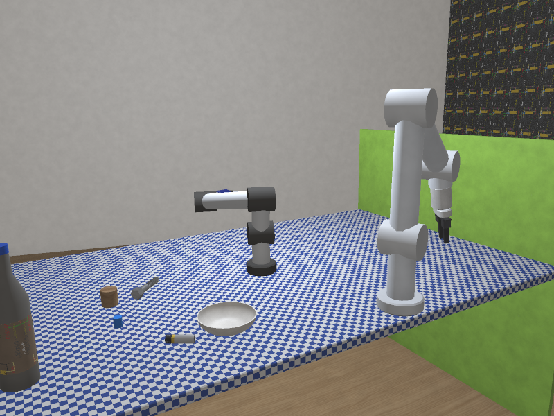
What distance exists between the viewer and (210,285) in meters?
1.466

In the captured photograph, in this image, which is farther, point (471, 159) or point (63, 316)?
point (471, 159)

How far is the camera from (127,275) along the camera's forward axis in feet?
5.125

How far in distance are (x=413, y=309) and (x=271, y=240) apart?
51.7 cm

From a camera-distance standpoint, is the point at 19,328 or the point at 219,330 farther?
the point at 219,330

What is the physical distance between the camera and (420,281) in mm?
1466

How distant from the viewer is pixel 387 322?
1197mm

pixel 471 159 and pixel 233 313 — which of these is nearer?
pixel 233 313

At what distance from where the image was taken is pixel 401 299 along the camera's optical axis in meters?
1.245

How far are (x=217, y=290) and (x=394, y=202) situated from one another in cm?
60.8

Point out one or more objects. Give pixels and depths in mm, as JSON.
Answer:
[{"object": "bowl", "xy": [226, 318], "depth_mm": 1220}, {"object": "cylinder", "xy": [109, 297], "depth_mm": 1305}, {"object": "battery", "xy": [180, 338], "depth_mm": 1101}, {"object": "bolt", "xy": [140, 290], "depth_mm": 1368}]

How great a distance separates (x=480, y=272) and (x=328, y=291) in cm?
54.4

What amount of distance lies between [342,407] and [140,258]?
39.53 inches

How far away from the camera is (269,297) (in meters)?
1.369

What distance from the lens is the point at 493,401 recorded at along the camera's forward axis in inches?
73.84

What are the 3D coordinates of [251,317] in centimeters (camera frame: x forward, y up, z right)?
(119.2, -28.7, -6.8)

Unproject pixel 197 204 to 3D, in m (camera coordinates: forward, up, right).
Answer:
(1.749, 0.012, -0.304)

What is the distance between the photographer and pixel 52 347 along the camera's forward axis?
1.104m
